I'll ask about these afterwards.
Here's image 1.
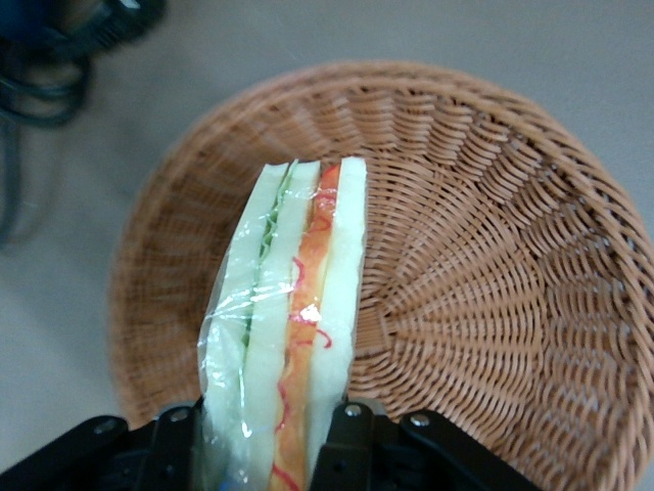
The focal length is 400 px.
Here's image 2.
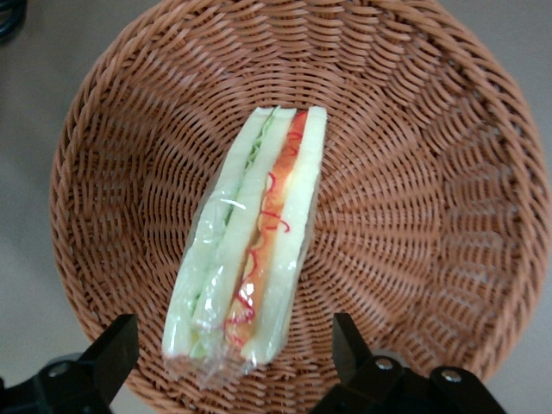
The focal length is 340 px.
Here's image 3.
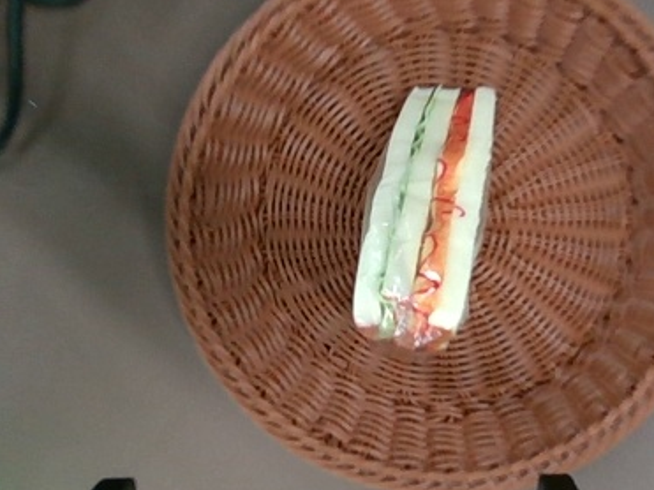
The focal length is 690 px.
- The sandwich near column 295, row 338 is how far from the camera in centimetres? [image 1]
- 12.5 cm
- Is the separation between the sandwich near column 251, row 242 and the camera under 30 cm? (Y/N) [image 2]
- Y
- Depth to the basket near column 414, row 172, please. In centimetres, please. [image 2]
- 21.8 cm
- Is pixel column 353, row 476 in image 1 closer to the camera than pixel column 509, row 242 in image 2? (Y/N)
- Y
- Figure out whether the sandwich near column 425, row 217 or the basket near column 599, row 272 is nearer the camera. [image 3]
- The sandwich
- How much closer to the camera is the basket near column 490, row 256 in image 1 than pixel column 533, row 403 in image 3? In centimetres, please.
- 15.7 cm
